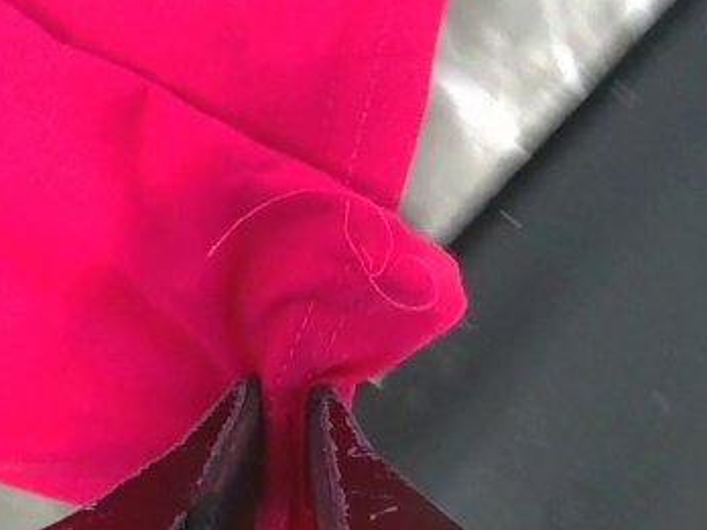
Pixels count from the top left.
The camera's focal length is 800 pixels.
Input: Work out how far the surface at (x=9, y=149) is from the camera's viewpoint.
Output: 12.6 cm.
Input: Which is at less depth: the surface at (x=484, y=468) or the surface at (x=179, y=224)?
Output: The surface at (x=179, y=224).
Input: Find the depth of the surface at (x=291, y=522).
Output: 14.6 cm.
